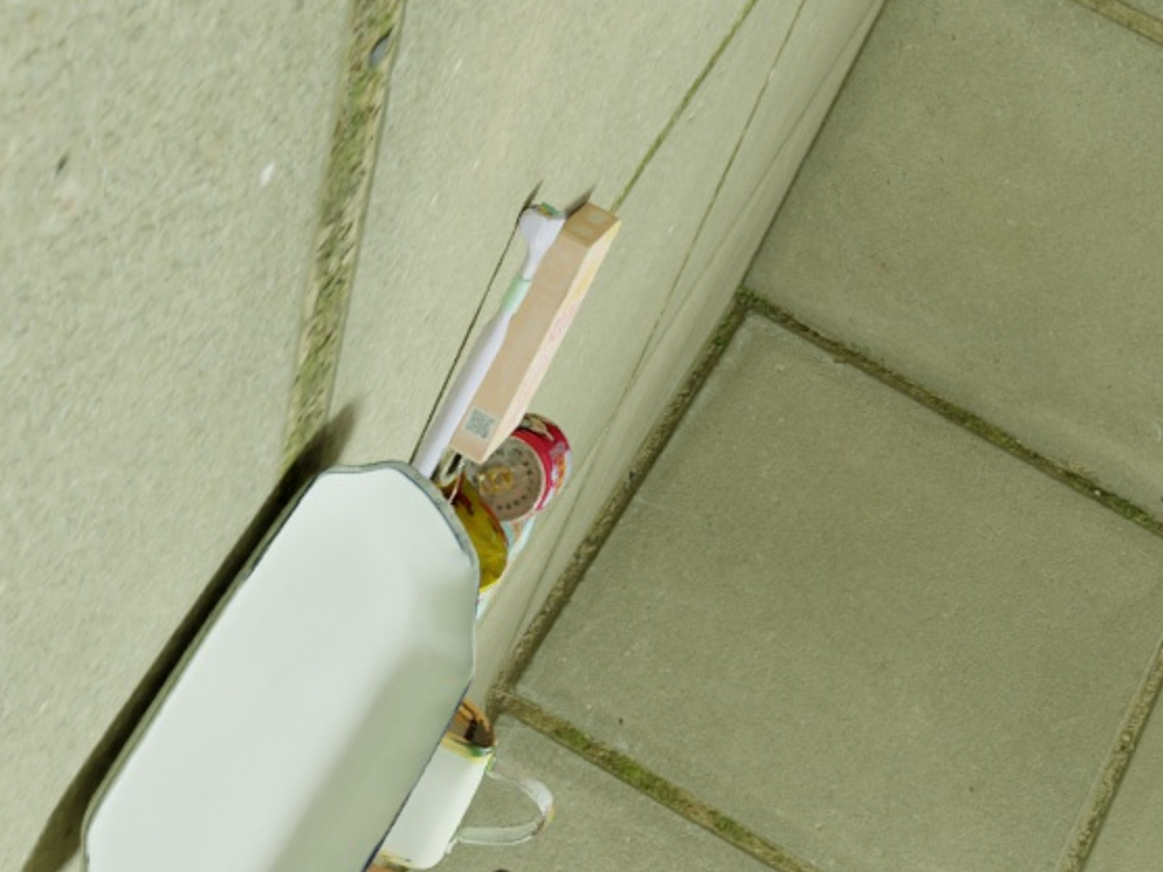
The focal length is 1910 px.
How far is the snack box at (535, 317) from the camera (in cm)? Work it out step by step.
Edge pixels: (601, 206), (470, 461)
Physical size ≈ 17.7 cm
Size in pixels = √((601 - 470)² + (461 - 206)²) = 287 px
Depth = focal length · physical size / size in pixels = 1910 · 17.7 / 287 = 117.8 cm
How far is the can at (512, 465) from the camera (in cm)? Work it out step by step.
Edge pixels: (485, 504), (564, 432)
Physical size ≈ 7.2 cm
Size in pixels = √((564 - 485)² + (504 - 432)²) = 107 px
Depth = focal length · physical size / size in pixels = 1910 · 7.2 / 107 = 128.5 cm
